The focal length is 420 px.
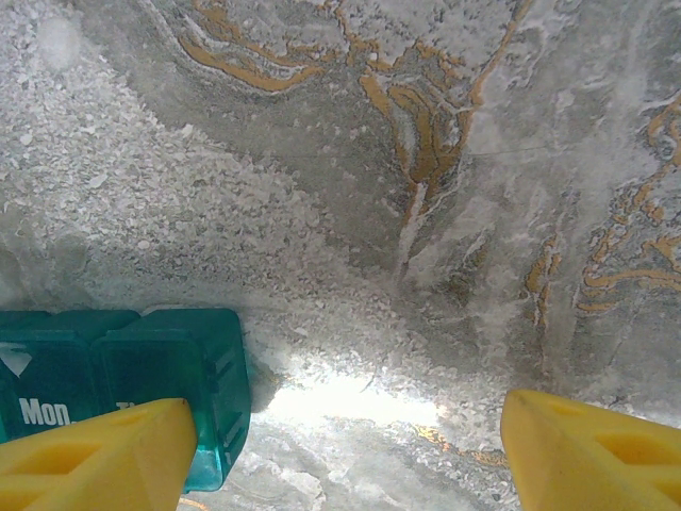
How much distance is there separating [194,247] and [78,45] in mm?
57

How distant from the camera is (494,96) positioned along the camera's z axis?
0.09 metres

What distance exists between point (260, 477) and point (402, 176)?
0.10 m

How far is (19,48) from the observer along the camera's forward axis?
0.10m

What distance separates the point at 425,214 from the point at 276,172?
0.04m

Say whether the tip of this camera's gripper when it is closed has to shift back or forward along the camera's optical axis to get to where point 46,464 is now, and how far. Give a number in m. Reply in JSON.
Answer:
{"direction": "back", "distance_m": 0.024}

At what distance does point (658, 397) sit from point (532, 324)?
34mm

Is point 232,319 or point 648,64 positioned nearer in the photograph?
point 648,64

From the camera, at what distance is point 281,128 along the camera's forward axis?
0.323 feet

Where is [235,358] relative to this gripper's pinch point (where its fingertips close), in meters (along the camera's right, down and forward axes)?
(-0.028, -0.010, 0.011)

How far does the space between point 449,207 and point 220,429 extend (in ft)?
0.24

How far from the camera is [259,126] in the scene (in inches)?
3.91

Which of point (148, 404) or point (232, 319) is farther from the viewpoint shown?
point (232, 319)

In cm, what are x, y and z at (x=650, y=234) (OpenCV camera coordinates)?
(6.7, -0.5, 9.0)

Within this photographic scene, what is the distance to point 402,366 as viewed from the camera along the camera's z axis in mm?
106

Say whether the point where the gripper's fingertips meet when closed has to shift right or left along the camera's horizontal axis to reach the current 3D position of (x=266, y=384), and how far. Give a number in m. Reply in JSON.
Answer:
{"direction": "left", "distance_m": 0.022}

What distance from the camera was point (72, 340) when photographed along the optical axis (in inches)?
3.72

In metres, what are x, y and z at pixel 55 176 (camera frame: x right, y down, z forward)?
(-0.078, -0.022, 0.112)

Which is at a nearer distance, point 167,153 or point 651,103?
point 651,103

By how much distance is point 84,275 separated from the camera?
0.12 meters

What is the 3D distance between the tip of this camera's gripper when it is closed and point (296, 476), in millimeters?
41

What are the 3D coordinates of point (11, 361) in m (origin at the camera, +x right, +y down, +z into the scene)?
(-0.079, 0.025, 0.098)

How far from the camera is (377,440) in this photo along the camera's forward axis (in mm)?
112

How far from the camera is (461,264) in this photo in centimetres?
9.8
